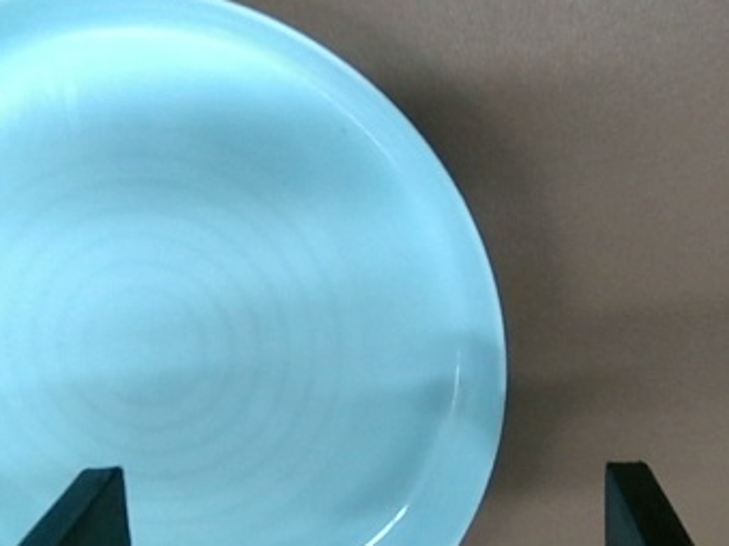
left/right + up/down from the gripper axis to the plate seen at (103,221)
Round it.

7 cm left and 4 cm up.

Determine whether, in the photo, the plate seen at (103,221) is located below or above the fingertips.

Above.

